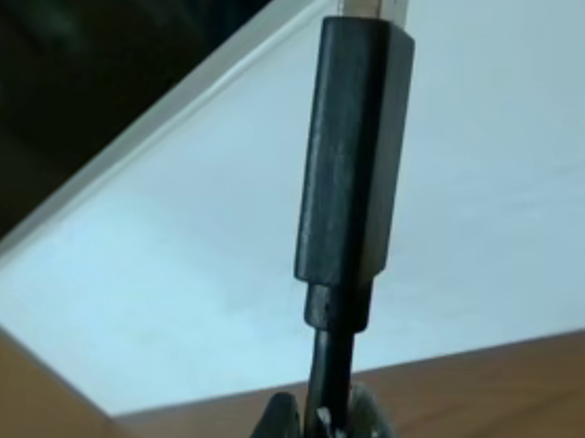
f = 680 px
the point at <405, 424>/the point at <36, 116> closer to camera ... point at <405, 424>
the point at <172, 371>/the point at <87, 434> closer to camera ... point at <172, 371>
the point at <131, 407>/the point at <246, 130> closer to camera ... point at <246, 130>
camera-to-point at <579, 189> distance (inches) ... 19.6
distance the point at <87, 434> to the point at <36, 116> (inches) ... 23.3
